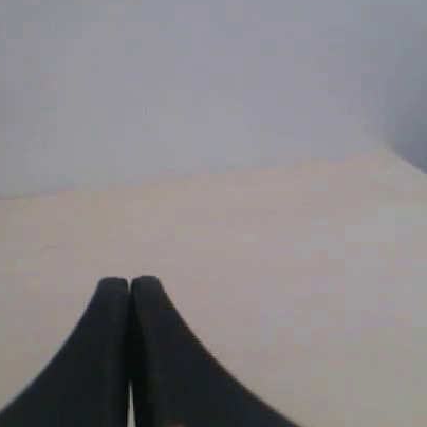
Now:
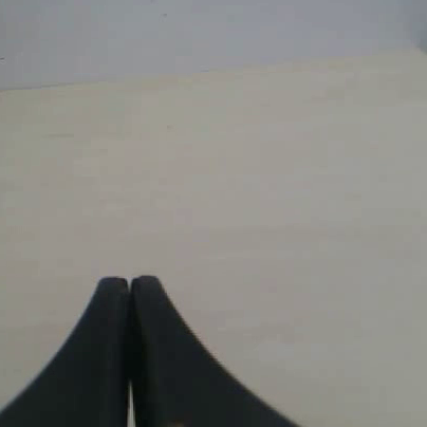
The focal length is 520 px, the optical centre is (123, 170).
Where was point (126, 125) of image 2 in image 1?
[113, 232]
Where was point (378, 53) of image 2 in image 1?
[354, 155]
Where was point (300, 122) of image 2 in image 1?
[284, 226]
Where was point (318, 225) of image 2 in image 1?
[308, 339]
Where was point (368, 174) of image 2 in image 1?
[353, 282]
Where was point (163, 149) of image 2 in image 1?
[150, 258]
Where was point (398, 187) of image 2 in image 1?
[384, 296]
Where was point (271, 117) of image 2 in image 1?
[255, 222]
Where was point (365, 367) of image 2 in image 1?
out of view
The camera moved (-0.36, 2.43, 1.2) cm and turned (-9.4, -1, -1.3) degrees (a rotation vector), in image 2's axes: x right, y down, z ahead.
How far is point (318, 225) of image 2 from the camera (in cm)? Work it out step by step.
In image 1: (308, 339)
Lens distortion: small
Corrected for the turn = (308, 339) rotated by (9.4, 1, 1.3) degrees = (308, 253)
Disparity in y = 253 − 225 = 28 px
Pixels from centre = 253 − 170 = 83 px
Depth = (focal length × move down − pixels from centre × move ahead) / disparity = (520 × 2.43 − 83 × 1.2) / 28 = (1263.6 − 99.6) / 28 = 1164 / 28 = 41.6 cm
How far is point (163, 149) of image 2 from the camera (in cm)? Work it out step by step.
In image 1: (150, 258)
Lens distortion: small
Corrected for the turn = (150, 258) rotated by (9.4, 1, 1.3) degrees = (158, 173)
Disparity in y = 173 − 149 = 24 px
Pixels from centre = 173 − 170 = 3 px
Depth = (focal length × move down − pixels from centre × move ahead) / disparity = (520 × 2.43 − 3 × 1.2) / 24 = (1263.6 − 3.6) / 24 = 1260 / 24 = 52.5 cm
